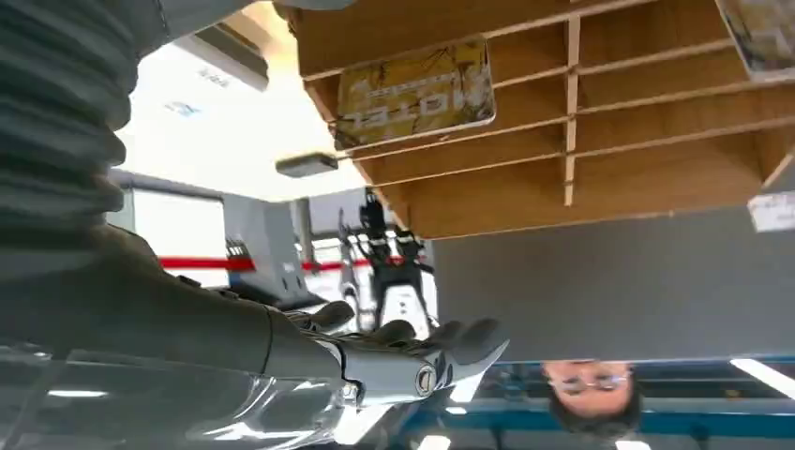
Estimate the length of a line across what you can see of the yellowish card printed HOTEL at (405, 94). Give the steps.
True size ≈ 5.3 cm
Endpoints: (337, 108), (490, 78)
Size in the image = √((490 − 337)² + (108 − 78)²) = 156 px
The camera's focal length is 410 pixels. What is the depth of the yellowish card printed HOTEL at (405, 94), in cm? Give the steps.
Depth = focal length × true size / size in the image = 410 × 5.3 / 156 = 13.9 cm
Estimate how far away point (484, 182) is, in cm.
25.7
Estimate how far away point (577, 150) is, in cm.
19.2
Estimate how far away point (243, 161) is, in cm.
51.6
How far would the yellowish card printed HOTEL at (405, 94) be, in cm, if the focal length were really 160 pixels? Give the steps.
Depth = focal length × true size / size in the image = 160 × 5.3 / 156 = 5.4 cm
